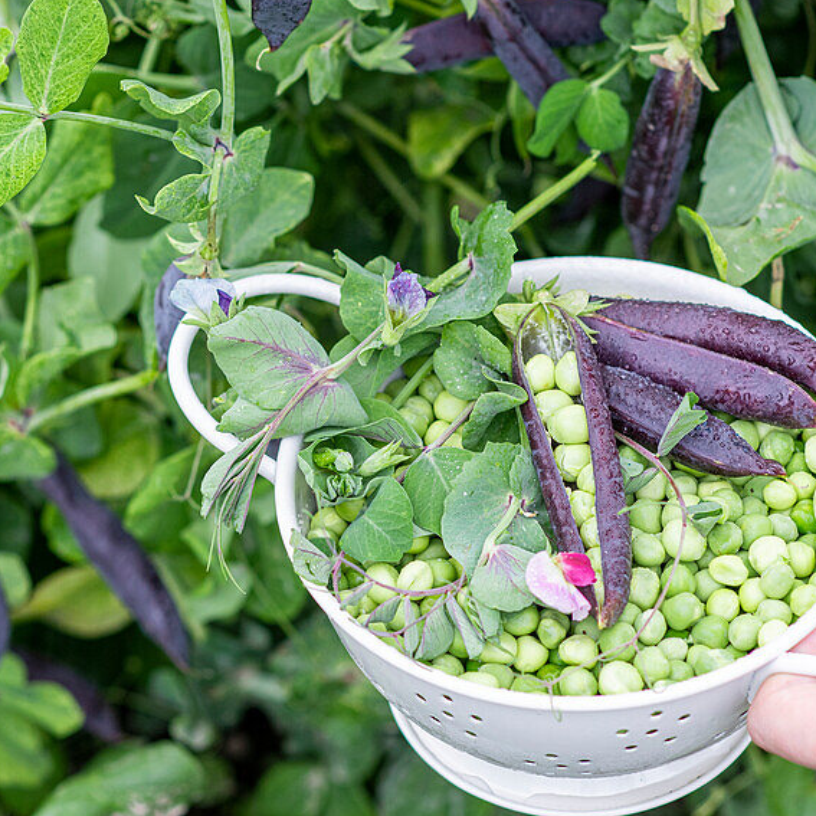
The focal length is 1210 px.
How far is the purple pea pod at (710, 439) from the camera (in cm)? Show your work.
Edges: (600, 372), (782, 471)
Actual size: about 9.0 cm
Size in the image = sqrt((782 - 600)^2 + (471 - 372)^2) = 207 px
Depth = focal length * actual size / size in the image = 1210 * 9.0 / 207 = 52.6 cm
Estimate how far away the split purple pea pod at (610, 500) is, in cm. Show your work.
Edges: (544, 302), (611, 625)
Actual size: about 14.0 cm
Size in the image = sqrt((611 - 544)^2 + (625 - 302)^2) = 330 px
Depth = focal length * actual size / size in the image = 1210 * 14.0 / 330 = 51.3 cm
